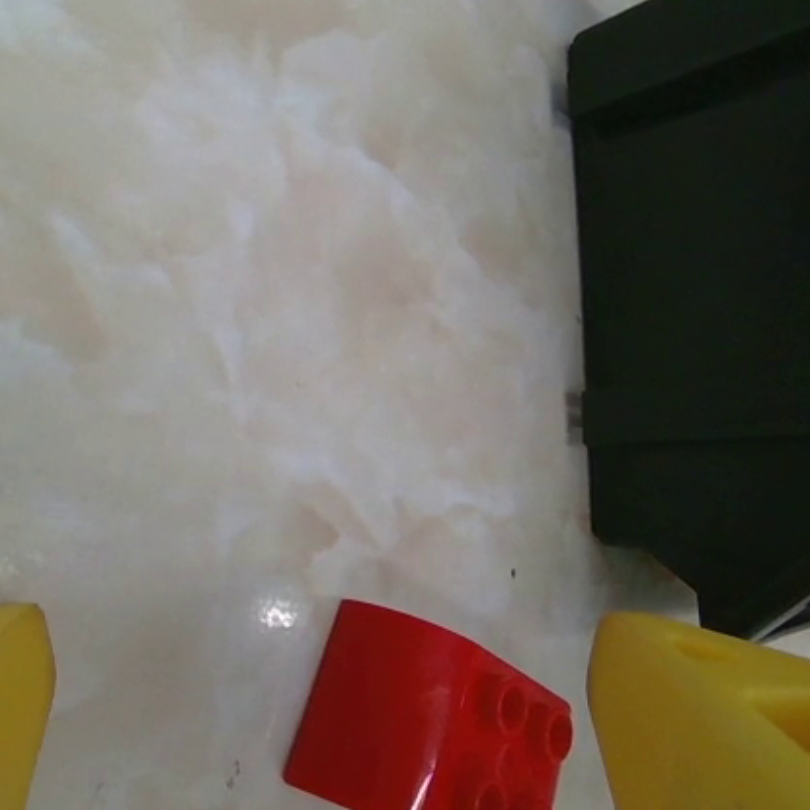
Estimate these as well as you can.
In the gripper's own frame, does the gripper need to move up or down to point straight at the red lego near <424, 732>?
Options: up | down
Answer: down
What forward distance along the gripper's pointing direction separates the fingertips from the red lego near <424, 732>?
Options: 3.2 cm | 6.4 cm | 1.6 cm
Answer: 1.6 cm
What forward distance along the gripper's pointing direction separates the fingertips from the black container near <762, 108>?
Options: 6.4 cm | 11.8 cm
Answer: 11.8 cm
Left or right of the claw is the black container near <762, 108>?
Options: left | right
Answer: right
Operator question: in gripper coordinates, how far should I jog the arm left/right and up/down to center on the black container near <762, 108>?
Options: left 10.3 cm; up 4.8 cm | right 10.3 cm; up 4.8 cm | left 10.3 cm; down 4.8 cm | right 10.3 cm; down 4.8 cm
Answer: right 10.3 cm; up 4.8 cm
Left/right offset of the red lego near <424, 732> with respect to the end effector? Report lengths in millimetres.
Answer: right 17 mm
